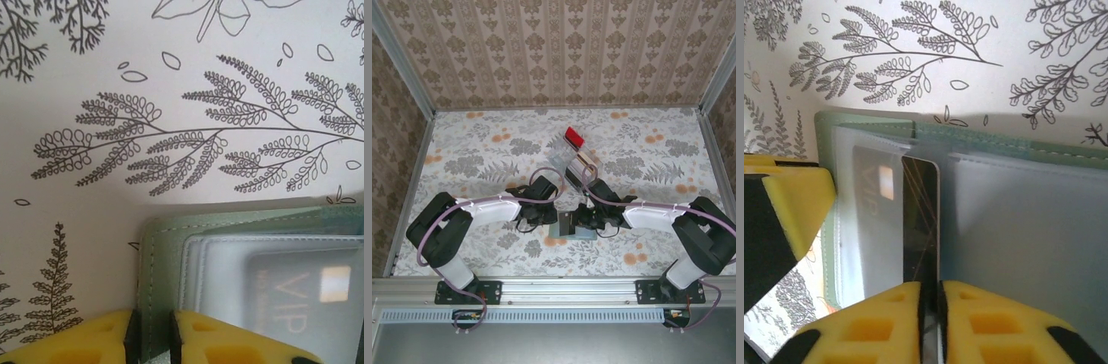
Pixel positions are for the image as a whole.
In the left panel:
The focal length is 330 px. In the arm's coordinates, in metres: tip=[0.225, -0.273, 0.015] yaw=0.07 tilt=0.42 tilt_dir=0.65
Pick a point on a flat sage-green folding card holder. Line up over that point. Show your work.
Flat sage-green folding card holder: pixel (158, 254)
Where the gripper would land: (154, 324)
Offset right in the picture ≈ 0.001 m
Offset up in the picture ≈ 0.021 m
Picture right, in the arm's axes = (cos(yaw), sin(yaw)) = (cos(0.07), sin(0.07)) = (0.998, 0.070)
Picture up, in the arm's axes = (-sin(yaw), cos(yaw)) = (-0.070, 0.998)
Move = offset right * picture right + offset up * picture up = 0.001 * (0.998, 0.070) + 0.021 * (-0.070, 0.998) = (0.000, 0.021) m
New position = tip + move = (0.225, -0.273) + (0.000, 0.021) = (0.225, -0.252) m
Length of the move = sqrt(0.000^2 + 0.021^2) = 0.021 m
Already lined up (within 0.02 m)? 0.021 >= 0.02, so no
